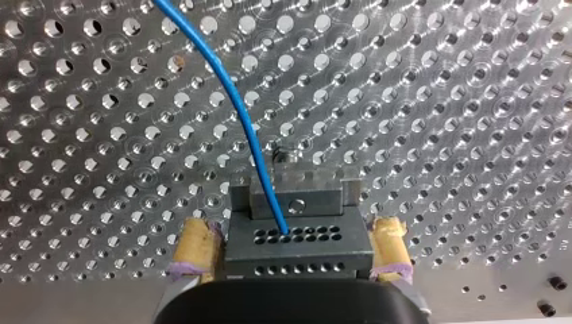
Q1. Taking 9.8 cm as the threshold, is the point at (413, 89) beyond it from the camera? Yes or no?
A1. Yes.

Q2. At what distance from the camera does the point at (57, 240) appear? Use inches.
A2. 11.2 in.

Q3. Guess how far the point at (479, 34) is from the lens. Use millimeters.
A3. 229 mm.

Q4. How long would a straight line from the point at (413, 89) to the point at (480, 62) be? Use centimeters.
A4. 4.0 cm.

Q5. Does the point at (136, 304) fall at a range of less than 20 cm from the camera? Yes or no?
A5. No.

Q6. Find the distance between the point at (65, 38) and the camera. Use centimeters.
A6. 22.2 cm.

